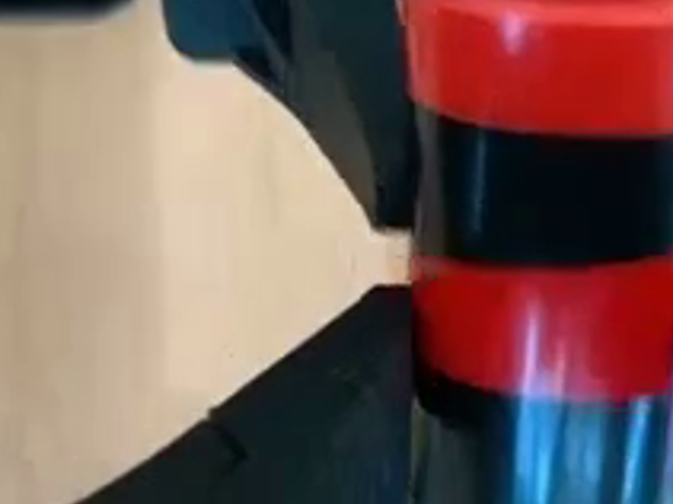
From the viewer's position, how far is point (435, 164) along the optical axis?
3.64 inches

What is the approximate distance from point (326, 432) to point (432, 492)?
0.115ft

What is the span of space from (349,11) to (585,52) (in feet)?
0.132

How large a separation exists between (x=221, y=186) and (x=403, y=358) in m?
0.335

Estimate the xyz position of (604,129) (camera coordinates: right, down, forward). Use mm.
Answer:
(23, -10, 85)

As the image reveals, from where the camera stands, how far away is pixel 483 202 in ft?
0.296

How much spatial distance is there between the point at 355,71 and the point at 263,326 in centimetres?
29.2

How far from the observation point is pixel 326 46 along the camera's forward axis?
0.114 meters

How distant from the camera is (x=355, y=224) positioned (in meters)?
0.438

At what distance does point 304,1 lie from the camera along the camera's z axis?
0.119 m

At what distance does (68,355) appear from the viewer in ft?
1.197

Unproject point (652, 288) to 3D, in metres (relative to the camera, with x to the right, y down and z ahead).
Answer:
(0.029, 0.003, 0.093)

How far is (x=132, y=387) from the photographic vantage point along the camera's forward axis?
0.367 m

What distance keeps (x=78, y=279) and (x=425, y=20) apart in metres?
0.308

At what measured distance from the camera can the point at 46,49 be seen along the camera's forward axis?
421mm

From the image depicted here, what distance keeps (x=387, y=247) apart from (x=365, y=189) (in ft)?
1.084

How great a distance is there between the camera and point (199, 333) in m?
0.386

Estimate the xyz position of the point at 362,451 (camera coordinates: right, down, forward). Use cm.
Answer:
(0.2, 1.5, 7.9)
